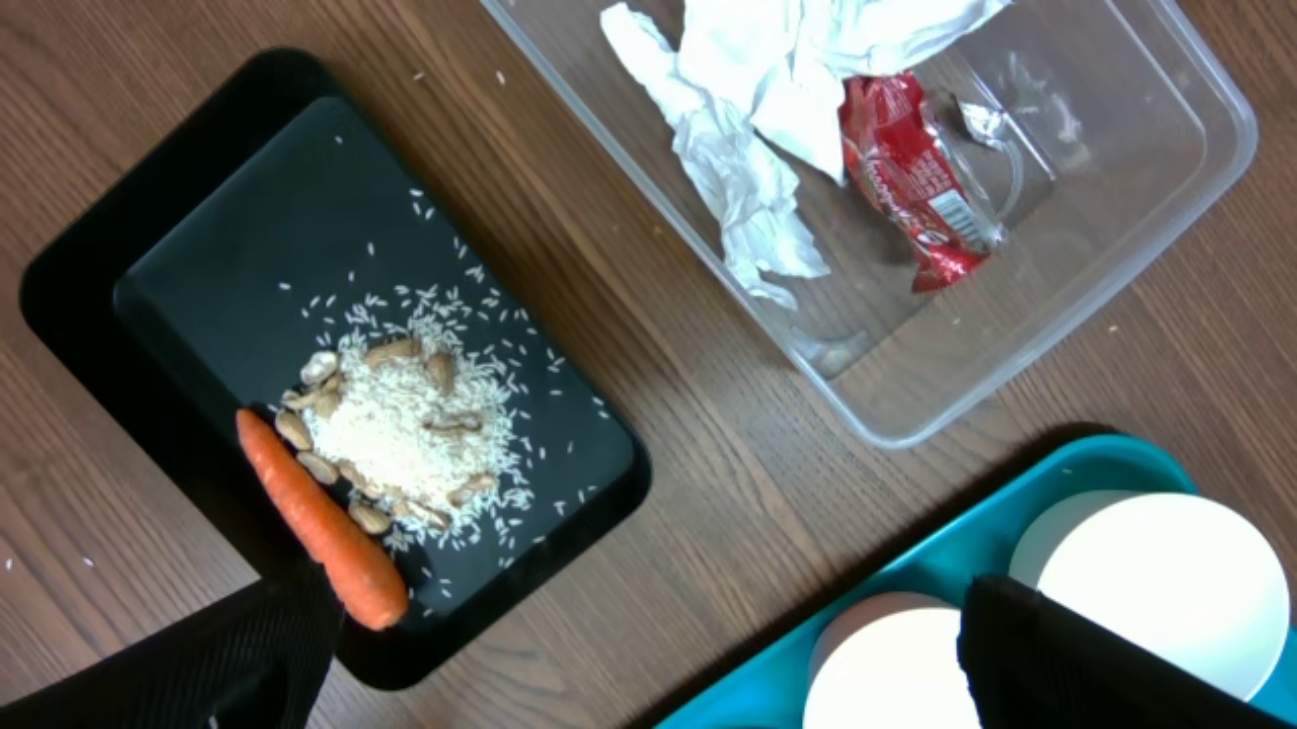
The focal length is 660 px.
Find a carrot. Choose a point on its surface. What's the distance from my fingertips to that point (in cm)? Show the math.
Where the fingertips would meet: at (645, 599), depth ~ 9.5 cm
Carrot: at (367, 584), depth ~ 32.6 cm
Ahead = object depth - fingertip depth = 32.6 - 9.5 = 23.1 cm
Right of the fingertips ~ -14.1 cm
Down from the fingertips ~ 7.5 cm
Straight-line distance = sqrt(ahead**2 + right**2 + down**2) = sqrt(23.1**2 + (-14.1)**2 + 7.5**2) = 28.1 cm
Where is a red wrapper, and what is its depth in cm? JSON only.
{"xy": [898, 163], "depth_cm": 31.0}
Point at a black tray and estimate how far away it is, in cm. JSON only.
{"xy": [254, 205], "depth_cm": 33.1}
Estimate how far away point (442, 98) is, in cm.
32.8
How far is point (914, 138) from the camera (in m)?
0.31
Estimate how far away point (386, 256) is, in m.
0.33
